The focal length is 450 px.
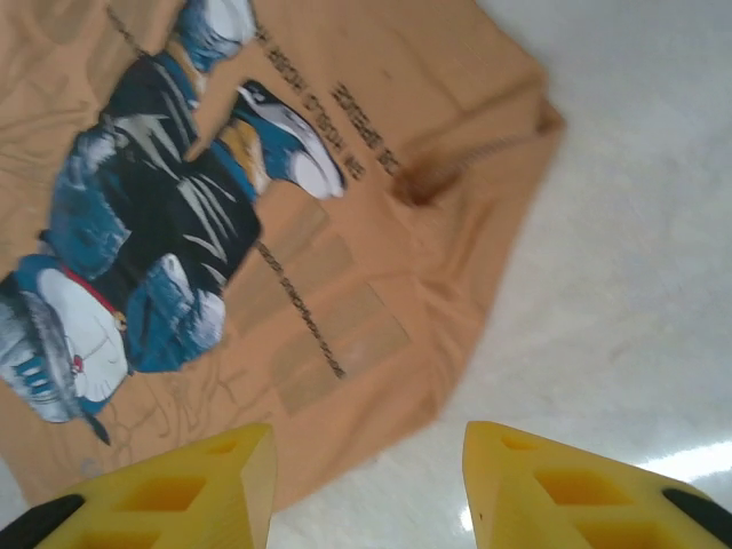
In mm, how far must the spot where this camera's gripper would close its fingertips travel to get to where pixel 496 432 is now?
27

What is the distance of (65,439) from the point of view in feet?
1.388

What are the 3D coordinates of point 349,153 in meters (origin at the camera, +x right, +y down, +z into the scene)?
(-0.006, -0.060, 0.222)

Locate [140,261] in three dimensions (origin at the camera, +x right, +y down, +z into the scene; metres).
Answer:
(-0.156, -0.010, 0.316)

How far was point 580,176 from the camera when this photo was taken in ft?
0.572

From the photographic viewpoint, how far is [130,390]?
352 mm

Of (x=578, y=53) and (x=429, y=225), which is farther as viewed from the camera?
(x=429, y=225)

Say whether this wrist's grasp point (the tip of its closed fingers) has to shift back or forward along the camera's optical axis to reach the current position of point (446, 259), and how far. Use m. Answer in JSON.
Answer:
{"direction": "forward", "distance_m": 0.114}

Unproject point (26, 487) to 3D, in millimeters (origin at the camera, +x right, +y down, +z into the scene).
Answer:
(-366, 232, 488)

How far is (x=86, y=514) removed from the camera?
59 mm

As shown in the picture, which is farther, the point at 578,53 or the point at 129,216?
the point at 129,216

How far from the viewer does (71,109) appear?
32.4 centimetres

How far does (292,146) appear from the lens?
0.238 metres

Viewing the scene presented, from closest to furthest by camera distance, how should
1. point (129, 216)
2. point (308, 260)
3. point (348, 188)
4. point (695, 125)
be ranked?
1. point (695, 125)
2. point (348, 188)
3. point (308, 260)
4. point (129, 216)

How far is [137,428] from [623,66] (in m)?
0.391

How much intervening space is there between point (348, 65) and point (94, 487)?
20.1 cm

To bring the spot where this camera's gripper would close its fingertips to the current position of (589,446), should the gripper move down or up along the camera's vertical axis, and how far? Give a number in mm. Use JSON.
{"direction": "down", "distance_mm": 38}

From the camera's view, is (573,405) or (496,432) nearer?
(496,432)

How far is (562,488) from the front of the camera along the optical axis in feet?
0.231

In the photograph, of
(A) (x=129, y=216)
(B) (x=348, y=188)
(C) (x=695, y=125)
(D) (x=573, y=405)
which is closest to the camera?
(C) (x=695, y=125)

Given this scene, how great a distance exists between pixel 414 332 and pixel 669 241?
0.368 feet

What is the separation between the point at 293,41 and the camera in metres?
0.225

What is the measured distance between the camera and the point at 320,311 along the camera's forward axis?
0.813 feet

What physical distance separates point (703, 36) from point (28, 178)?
0.450m

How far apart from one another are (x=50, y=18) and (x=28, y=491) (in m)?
0.475

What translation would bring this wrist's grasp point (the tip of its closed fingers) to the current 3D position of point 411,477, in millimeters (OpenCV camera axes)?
(25, 72, 145)

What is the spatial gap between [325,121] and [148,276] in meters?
0.177
